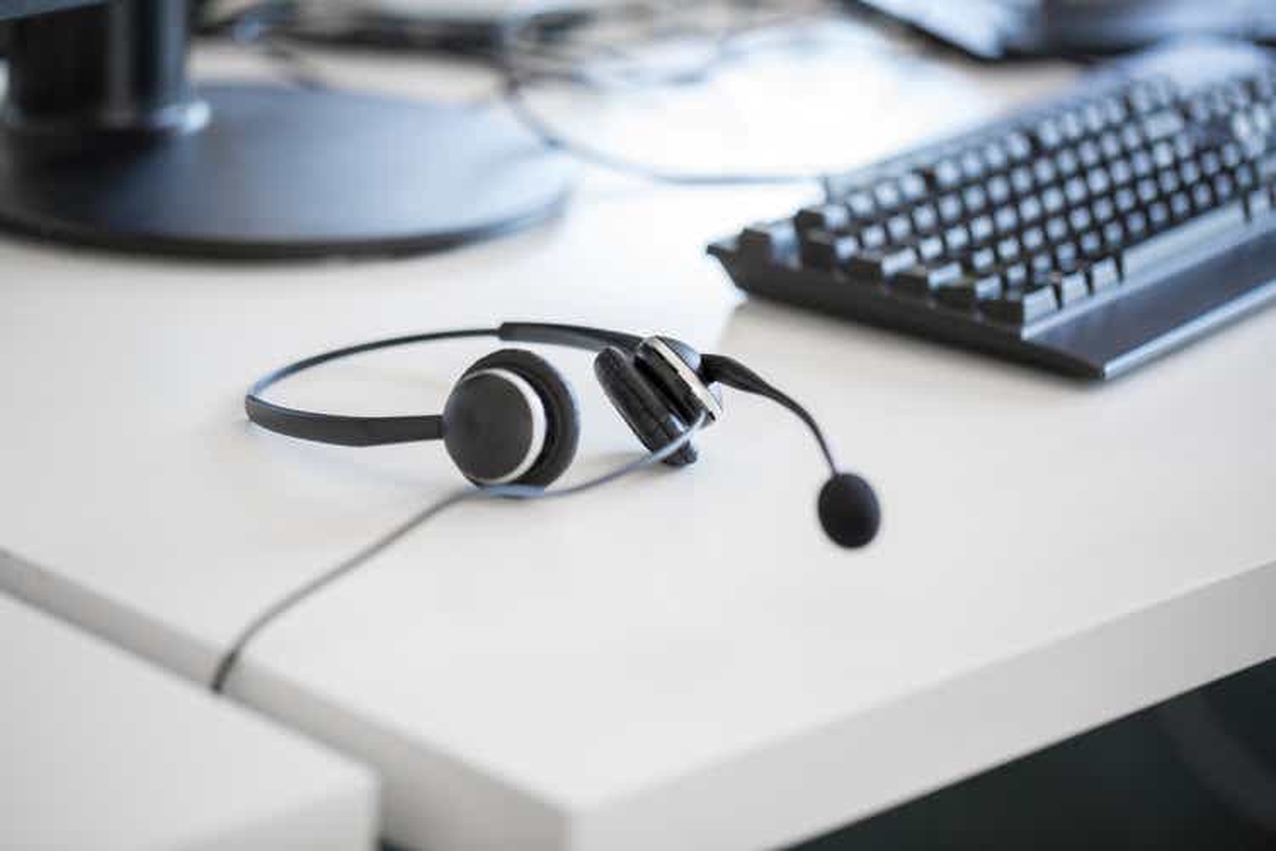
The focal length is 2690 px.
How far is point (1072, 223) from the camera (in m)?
1.343
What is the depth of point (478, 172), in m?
1.443
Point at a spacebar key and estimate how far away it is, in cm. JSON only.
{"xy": [1183, 239], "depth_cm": 135.5}
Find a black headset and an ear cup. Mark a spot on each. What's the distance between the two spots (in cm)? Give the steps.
Black headset: pixel (545, 414), depth ≈ 102.7 cm
Ear cup: pixel (552, 407), depth ≈ 102.4 cm
Difference in the image plane ≈ 0.4 cm
Depth difference = 102.7 − 102.4 = 0.3 cm
Total distance = √(difference in the image plane² + depth difference²) = √(0.4² + 0.3²) = 0.5 cm
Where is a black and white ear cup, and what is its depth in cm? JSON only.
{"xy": [511, 421], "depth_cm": 102.1}
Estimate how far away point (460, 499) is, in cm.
104.2
